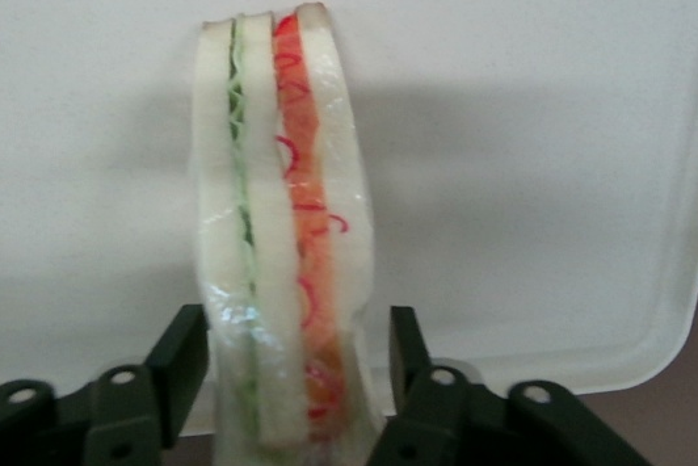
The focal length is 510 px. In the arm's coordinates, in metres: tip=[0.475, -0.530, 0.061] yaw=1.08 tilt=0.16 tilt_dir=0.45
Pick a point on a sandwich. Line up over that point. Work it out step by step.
Sandwich: at (282, 236)
Where the gripper would land: (300, 327)
Offset right in the image ≈ -0.005 m
Offset up in the image ≈ 0.039 m
Image right, in the arm's axes = (cos(yaw), sin(yaw)) = (cos(1.08), sin(1.08)) = (0.471, 0.882)
Image up, in the arm's axes = (-sin(yaw), cos(yaw)) = (-0.882, 0.471)
Move = offset right × image right + offset up × image up = -0.005 × (0.471, 0.882) + 0.039 × (-0.882, 0.471) = (-0.037, 0.014) m
New position = tip + move = (0.475, -0.530) + (-0.037, 0.014) = (0.438, -0.516) m
Length of the move = √((-0.037)² + 0.014²) = 0.040 m
Already lined up (within 0.02 m)? 0.040 ≥ 0.02, so no
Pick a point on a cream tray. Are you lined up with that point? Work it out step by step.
Cream tray: at (571, 40)
Where the gripper would land: (300, 327)
Offset right in the image ≈ 0.118 m
Offset up in the image ≈ 0.087 m
Image right, in the arm's axes = (cos(yaw), sin(yaw)) = (cos(1.08), sin(1.08)) = (0.471, 0.882)
Image up, in the arm's axes = (-sin(yaw), cos(yaw)) = (-0.882, 0.471)
Move = offset right × image right + offset up × image up = 0.118 × (0.471, 0.882) + 0.087 × (-0.882, 0.471) = (-0.021, 0.145) m
New position = tip + move = (0.475, -0.530) + (-0.021, 0.145) = (0.454, -0.385) m
Length of the move = √((-0.021)² + 0.145²) = 0.147 m
Lined up (within 0.02 m)? 0.147 ≥ 0.02, so no
